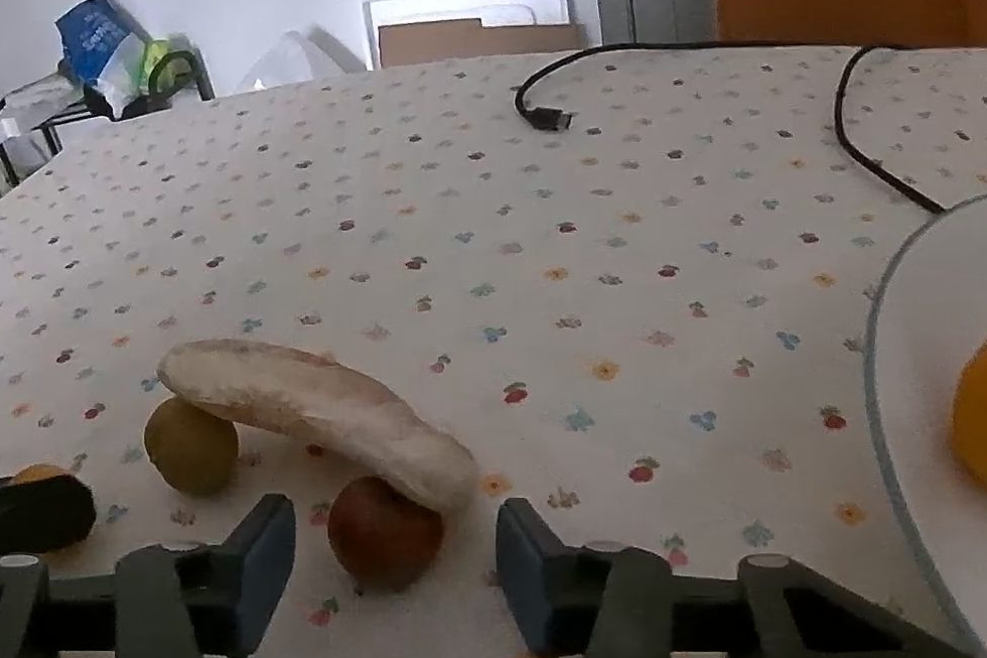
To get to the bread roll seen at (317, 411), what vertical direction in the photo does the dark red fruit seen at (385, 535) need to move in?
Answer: up
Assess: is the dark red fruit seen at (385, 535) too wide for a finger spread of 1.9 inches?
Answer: nope
